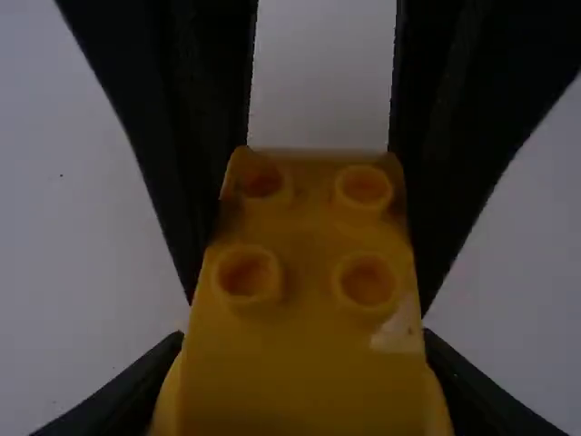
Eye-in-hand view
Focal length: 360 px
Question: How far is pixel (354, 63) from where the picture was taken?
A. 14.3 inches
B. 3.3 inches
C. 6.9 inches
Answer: C. 6.9 inches

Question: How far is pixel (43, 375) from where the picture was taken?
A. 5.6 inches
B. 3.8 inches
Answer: B. 3.8 inches

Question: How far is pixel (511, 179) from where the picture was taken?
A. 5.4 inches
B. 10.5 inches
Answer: A. 5.4 inches

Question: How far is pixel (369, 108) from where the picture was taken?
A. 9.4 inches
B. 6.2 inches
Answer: B. 6.2 inches

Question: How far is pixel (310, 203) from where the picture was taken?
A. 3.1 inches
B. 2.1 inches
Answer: B. 2.1 inches

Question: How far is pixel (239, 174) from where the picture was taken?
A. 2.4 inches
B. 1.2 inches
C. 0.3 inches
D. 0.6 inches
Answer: A. 2.4 inches

